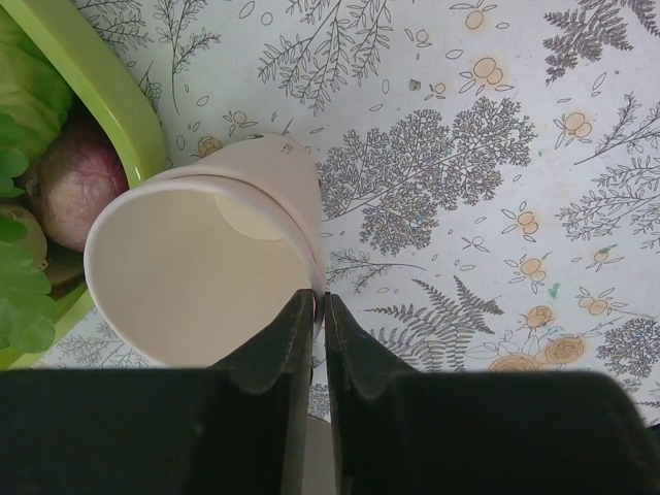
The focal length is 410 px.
What's the distance to point x=319, y=33 from the camera position, in cm? Roughly is fine. Answer in a sentence.

Its depth is about 21 cm.

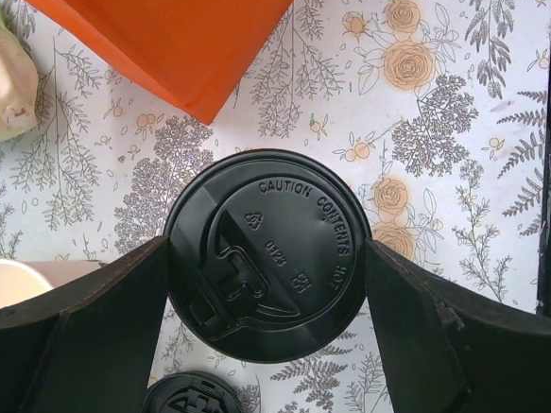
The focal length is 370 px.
What's the distance to point x=285, y=152 from the camera position, in cm? Roughly is fine. Answer in a sentence.

Its depth is about 15 cm.

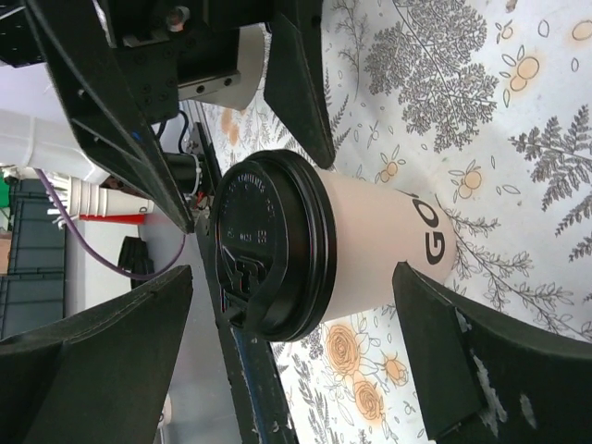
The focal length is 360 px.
What's the distance to point x=177, y=206 from the camera position, in cm? Roughly is fine. Answer in a sentence.

Its depth is about 17 cm.

